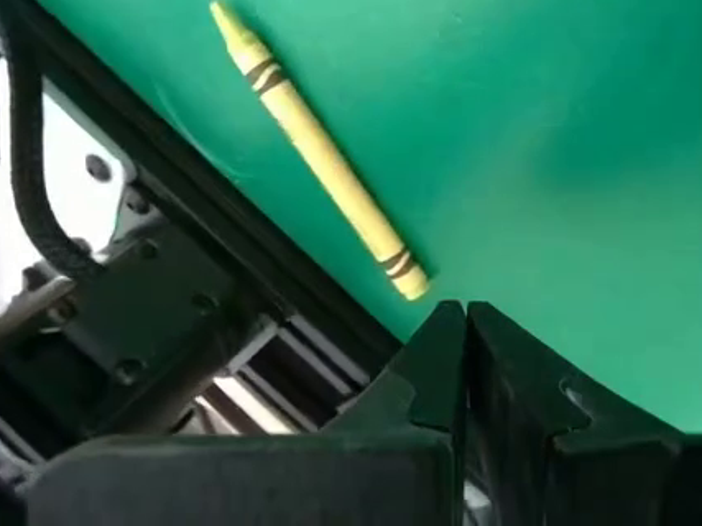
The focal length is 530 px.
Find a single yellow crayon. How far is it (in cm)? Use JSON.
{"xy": [318, 148], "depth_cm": 15.5}
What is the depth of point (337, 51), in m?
0.145
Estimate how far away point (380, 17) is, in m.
0.133
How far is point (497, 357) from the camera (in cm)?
7.9
